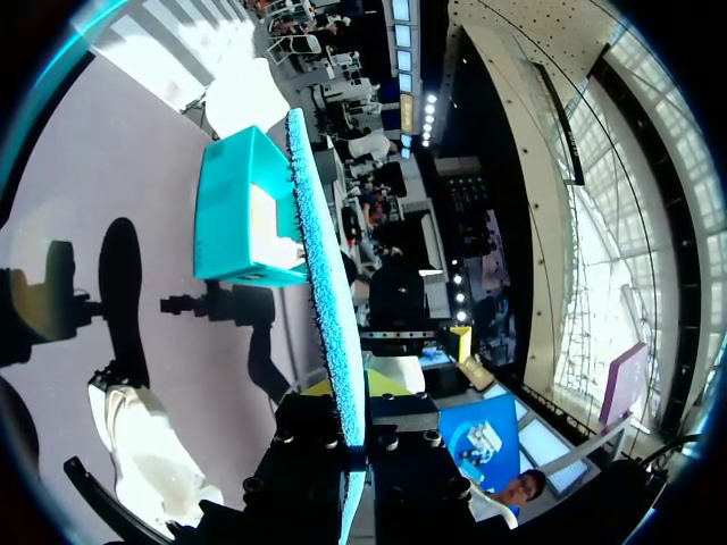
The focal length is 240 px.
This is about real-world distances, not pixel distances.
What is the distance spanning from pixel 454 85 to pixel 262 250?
767.2 centimetres

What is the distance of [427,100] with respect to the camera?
5346mm

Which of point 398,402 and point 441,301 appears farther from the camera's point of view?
point 441,301

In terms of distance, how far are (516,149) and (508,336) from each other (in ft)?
16.340

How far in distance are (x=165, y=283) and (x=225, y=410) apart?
269mm

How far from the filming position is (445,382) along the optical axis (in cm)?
530.4

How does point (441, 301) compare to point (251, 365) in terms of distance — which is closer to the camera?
point (251, 365)

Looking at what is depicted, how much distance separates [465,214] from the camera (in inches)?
238.82

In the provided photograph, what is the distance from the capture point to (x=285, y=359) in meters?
0.675

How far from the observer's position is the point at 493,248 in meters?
5.814

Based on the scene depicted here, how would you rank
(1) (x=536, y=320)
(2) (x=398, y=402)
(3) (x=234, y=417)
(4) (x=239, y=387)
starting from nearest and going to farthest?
1. (2) (x=398, y=402)
2. (3) (x=234, y=417)
3. (4) (x=239, y=387)
4. (1) (x=536, y=320)

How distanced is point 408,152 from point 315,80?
4017 millimetres

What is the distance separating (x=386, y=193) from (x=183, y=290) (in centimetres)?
632.0

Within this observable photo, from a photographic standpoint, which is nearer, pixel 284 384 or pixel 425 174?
pixel 284 384

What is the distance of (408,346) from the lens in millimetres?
260

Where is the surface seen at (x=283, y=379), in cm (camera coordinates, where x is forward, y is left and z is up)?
(63.0, 22.6, -29.6)

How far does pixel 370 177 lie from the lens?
245.13 inches

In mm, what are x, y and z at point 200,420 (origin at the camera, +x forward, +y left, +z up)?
(296, 282, -251)

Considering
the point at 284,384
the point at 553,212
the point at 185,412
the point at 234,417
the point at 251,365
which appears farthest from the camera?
the point at 553,212

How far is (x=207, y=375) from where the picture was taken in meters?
0.353

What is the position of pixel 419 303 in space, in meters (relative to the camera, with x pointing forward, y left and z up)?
(0.272, -0.068, -0.030)

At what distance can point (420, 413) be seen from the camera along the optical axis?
0.061m

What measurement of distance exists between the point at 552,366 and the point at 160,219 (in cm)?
657.1
